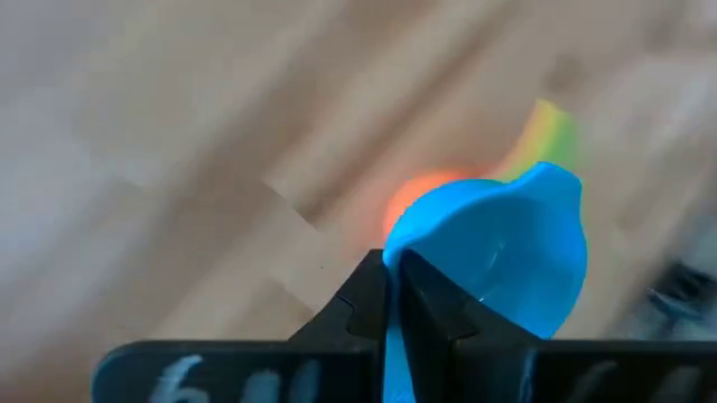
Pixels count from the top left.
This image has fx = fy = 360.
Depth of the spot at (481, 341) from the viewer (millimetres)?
I'd estimate 57mm.

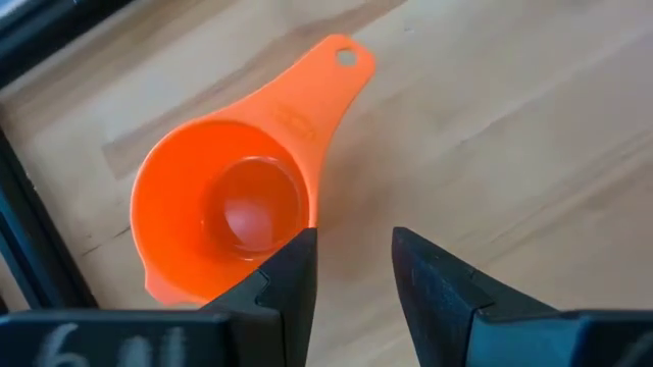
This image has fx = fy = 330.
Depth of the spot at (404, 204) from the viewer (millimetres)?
I'd estimate 190mm.

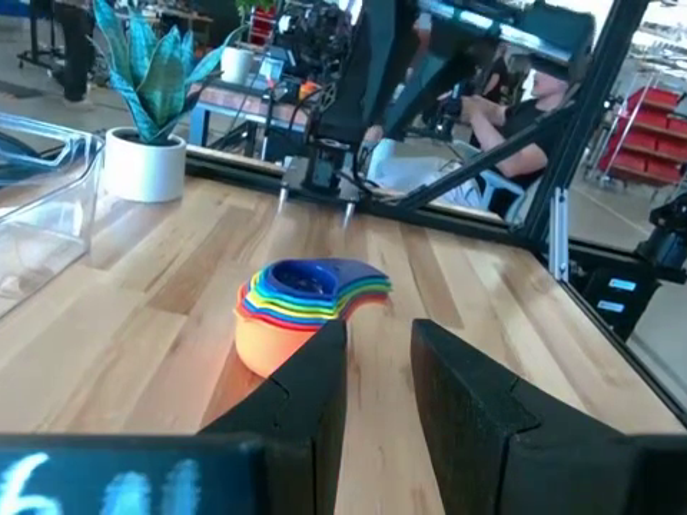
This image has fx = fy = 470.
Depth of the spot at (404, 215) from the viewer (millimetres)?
I'd estimate 764mm.

